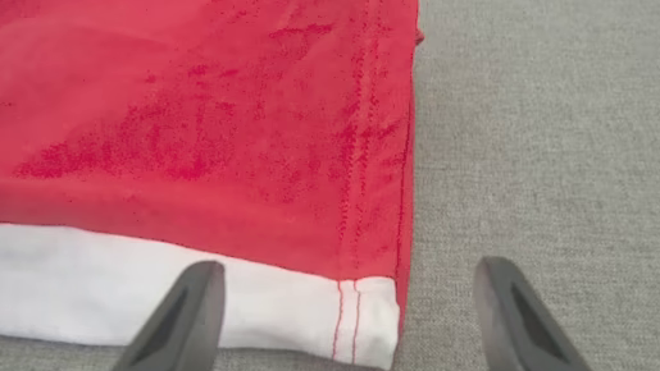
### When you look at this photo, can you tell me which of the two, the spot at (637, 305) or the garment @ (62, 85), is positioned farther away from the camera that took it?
Seen from the camera, of the spot at (637, 305) and the garment @ (62, 85) the further one is the garment @ (62, 85).

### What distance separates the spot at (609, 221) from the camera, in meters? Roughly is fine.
From the viewpoint of this photo, the spot at (609, 221) is 0.21 meters away.

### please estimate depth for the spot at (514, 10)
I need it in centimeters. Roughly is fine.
Measured from the camera, the spot at (514, 10) is 32 centimeters away.

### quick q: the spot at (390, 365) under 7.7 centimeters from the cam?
no

